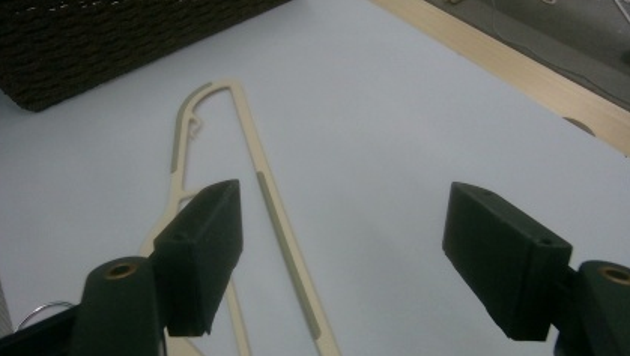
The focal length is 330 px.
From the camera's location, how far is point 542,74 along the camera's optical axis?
0.41 m

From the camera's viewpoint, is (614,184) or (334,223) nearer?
(334,223)

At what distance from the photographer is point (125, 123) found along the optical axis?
334 mm

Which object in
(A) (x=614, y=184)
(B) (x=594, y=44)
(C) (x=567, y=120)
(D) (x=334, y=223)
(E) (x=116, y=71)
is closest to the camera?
(D) (x=334, y=223)

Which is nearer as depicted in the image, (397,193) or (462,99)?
(397,193)

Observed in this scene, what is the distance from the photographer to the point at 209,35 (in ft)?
1.36

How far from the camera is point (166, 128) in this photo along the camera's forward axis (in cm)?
33.1

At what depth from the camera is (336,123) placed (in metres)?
0.34

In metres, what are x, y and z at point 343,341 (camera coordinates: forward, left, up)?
(0.225, -0.020, -0.113)

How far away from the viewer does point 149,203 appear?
0.28 metres

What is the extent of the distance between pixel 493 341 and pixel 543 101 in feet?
0.98

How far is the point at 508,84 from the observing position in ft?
1.22

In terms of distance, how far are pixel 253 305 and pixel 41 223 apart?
19.8 centimetres

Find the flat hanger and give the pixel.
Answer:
[256, 158]

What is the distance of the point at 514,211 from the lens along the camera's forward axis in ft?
0.27

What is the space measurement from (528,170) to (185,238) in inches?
13.00

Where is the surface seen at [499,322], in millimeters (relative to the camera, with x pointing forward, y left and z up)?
(77, -44, -34)

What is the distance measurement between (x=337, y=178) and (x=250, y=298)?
127 mm
